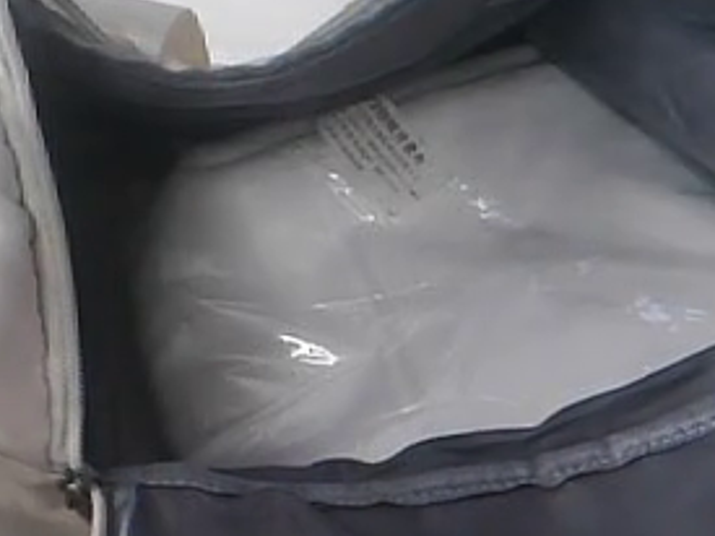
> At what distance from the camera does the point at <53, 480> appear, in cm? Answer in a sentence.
The point at <53, 480> lies at roughly 33.7 cm from the camera.
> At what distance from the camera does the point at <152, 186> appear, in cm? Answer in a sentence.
The point at <152, 186> lies at roughly 50.3 cm from the camera.
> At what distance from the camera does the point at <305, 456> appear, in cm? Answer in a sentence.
The point at <305, 456> lies at roughly 42.3 cm from the camera.
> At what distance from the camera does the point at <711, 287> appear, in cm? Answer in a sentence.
The point at <711, 287> lies at roughly 43.4 cm from the camera.
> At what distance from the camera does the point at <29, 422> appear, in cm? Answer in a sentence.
The point at <29, 422> lies at roughly 32.8 cm from the camera.
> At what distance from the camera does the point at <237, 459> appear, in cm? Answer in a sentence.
The point at <237, 459> lies at roughly 42.6 cm from the camera.
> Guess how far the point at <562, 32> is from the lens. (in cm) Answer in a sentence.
The picture puts the point at <562, 32> at a depth of 49.0 cm.
